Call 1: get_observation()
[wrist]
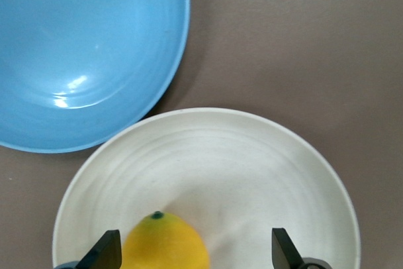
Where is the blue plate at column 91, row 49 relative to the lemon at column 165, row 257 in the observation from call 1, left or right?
left
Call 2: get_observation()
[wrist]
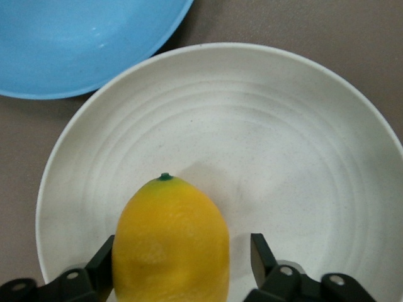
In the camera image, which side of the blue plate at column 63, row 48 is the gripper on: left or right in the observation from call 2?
right
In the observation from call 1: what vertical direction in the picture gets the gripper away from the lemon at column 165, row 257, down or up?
up
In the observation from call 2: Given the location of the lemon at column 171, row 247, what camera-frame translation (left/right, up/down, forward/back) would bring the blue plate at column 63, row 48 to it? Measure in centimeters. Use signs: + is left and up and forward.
[-7.6, -11.0, -4.6]
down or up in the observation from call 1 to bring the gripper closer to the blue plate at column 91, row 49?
up
